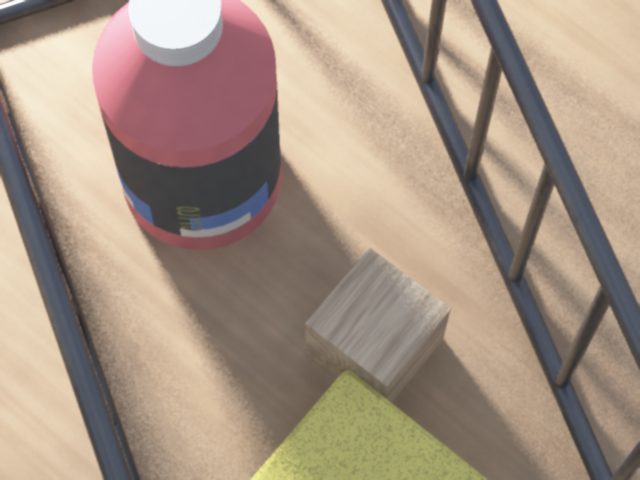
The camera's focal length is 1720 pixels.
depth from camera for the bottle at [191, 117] Approximately 584 millimetres.
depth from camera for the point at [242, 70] Approximately 587 millimetres.
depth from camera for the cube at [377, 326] Approximately 634 millimetres.
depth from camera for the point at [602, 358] Approximately 670 millimetres.
